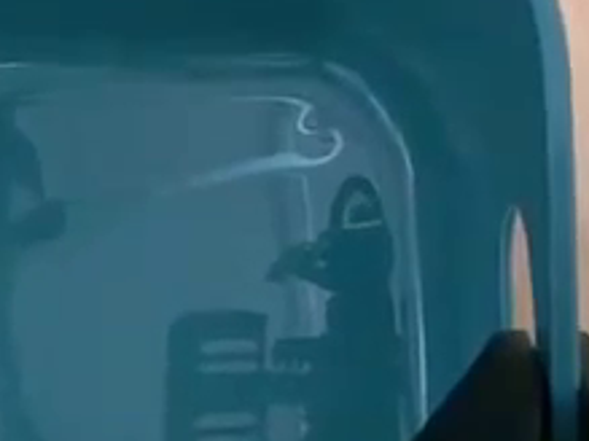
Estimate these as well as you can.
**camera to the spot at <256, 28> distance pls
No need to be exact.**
0.16 meters.

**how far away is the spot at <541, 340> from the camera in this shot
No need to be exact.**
0.09 meters.

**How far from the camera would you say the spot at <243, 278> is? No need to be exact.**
0.16 meters.

